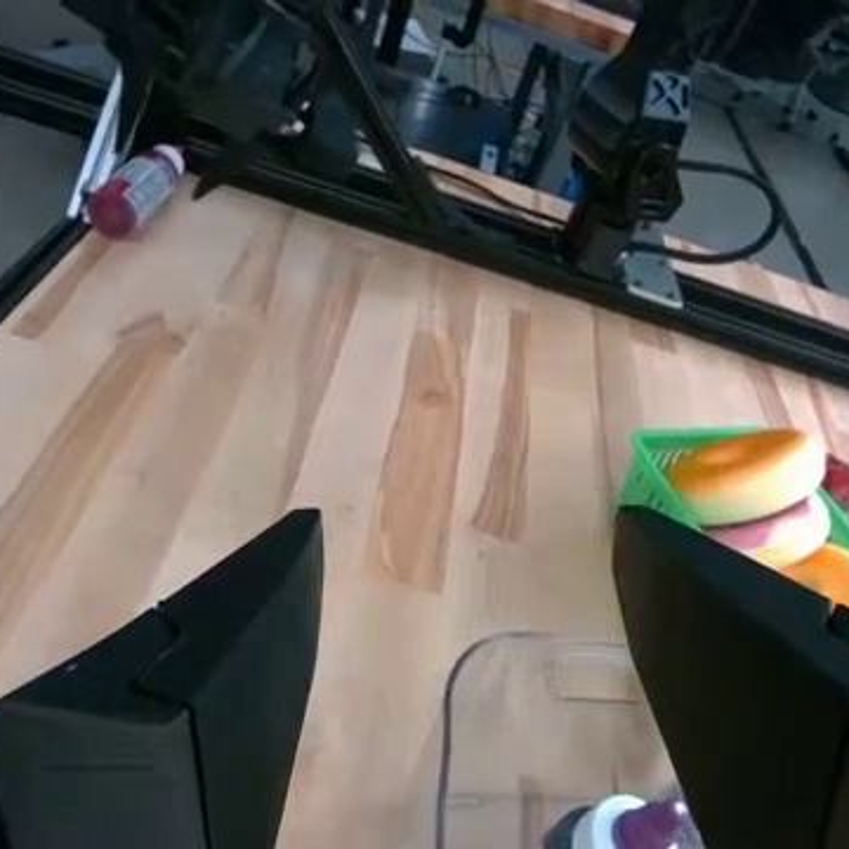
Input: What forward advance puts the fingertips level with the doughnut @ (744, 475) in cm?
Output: approximately 26.7 centimetres
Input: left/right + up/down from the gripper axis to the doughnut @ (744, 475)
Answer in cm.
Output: 16.1 centimetres right and 11.2 centimetres down
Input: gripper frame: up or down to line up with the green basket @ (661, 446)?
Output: down
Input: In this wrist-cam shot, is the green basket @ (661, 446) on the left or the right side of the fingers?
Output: right
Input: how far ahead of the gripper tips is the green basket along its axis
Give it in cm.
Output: approximately 31.4 centimetres
